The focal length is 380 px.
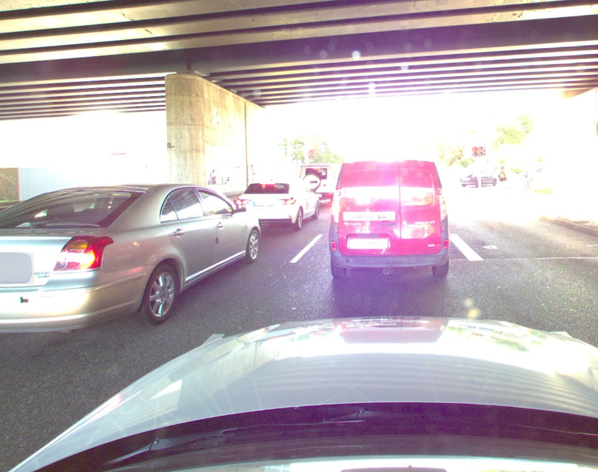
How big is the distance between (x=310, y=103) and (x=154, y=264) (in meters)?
16.8

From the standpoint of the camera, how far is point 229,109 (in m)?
15.5

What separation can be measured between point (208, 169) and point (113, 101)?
29.9 feet

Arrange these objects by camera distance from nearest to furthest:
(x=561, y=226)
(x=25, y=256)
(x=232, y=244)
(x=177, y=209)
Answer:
1. (x=25, y=256)
2. (x=177, y=209)
3. (x=232, y=244)
4. (x=561, y=226)

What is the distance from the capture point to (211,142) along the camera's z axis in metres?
14.2

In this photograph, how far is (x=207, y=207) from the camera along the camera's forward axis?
5545 mm

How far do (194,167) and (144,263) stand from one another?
9.83 meters

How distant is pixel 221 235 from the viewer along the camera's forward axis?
5.70m

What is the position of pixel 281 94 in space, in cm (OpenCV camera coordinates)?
(-76, -664, 1776)

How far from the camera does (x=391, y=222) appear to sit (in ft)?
16.4

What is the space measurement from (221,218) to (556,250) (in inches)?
235

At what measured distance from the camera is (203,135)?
1366 cm

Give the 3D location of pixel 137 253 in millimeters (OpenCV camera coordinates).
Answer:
(-1466, 122, 4096)

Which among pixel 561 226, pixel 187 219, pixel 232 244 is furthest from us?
pixel 561 226

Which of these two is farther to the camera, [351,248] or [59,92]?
[59,92]

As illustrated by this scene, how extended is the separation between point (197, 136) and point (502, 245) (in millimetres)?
10374

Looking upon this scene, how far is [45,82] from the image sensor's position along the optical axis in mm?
15869

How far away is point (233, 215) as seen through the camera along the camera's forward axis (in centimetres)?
630

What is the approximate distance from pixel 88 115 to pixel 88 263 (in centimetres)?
2422

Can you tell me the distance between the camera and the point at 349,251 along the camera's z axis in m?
5.26

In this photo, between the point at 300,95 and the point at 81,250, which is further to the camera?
the point at 300,95

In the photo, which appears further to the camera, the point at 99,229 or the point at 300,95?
the point at 300,95

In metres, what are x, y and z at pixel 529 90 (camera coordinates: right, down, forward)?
(10.80, -6.66, 15.06)
